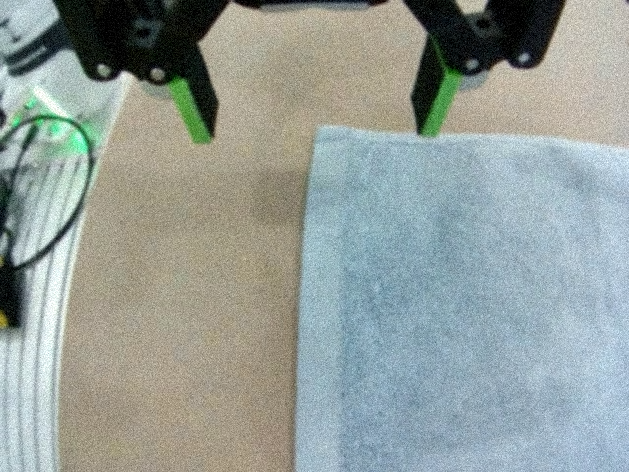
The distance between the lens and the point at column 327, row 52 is 22.5 centimetres.
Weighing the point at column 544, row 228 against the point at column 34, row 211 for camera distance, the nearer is the point at column 544, row 228.
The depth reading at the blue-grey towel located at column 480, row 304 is 15.3 centimetres.
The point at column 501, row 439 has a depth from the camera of 12.7 centimetres.
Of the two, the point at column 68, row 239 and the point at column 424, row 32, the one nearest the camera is the point at column 424, row 32.
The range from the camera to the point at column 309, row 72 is 21.8 centimetres.
